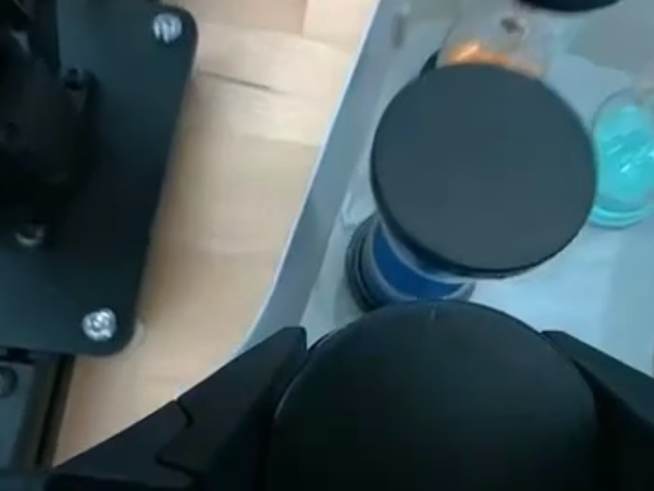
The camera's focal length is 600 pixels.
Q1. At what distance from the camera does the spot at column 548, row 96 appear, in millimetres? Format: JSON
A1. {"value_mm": 123}

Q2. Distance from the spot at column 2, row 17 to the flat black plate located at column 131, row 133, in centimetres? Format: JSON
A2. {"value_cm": 8.1}

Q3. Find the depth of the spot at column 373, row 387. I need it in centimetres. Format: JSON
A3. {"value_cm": 7.7}

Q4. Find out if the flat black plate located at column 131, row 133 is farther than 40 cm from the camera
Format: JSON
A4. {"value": false}

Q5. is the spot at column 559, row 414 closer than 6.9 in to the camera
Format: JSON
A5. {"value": true}

